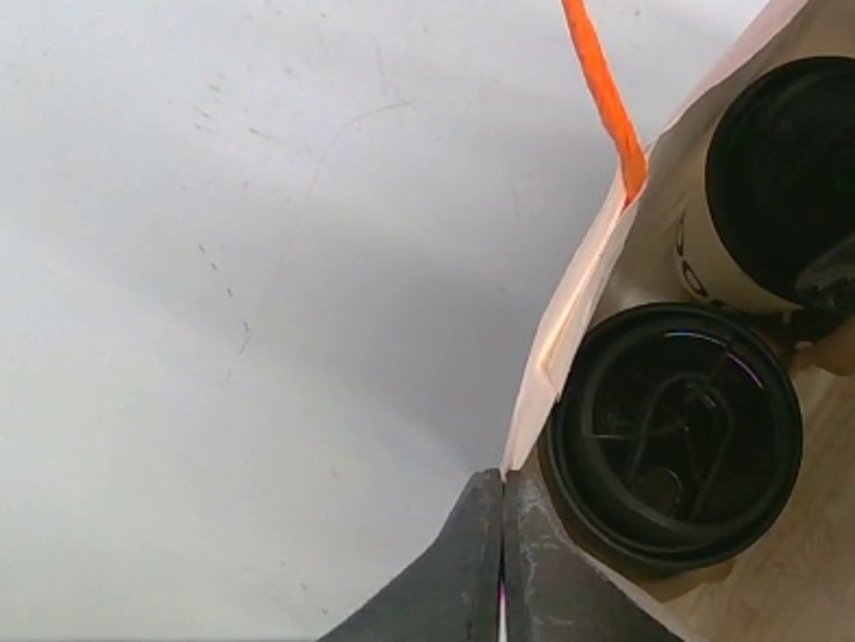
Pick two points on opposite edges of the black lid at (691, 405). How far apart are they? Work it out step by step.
Actual size ≈ 8.6 cm
Edge pixels: (627, 558), (730, 315)
Size in pixels = sqrt((730 - 627)^2 + (558 - 315)^2) = 264 px
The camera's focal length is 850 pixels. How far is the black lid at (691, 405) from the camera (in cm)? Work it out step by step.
Distance = focal length * actual size / size in pixels = 850 * 8.6 / 264 = 27.7 cm
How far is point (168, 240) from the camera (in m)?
0.420
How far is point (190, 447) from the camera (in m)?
0.406
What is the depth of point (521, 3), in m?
0.437
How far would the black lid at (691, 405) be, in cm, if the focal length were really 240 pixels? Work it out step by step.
Distance = focal length * actual size / size in pixels = 240 * 8.6 / 264 = 7.8 cm
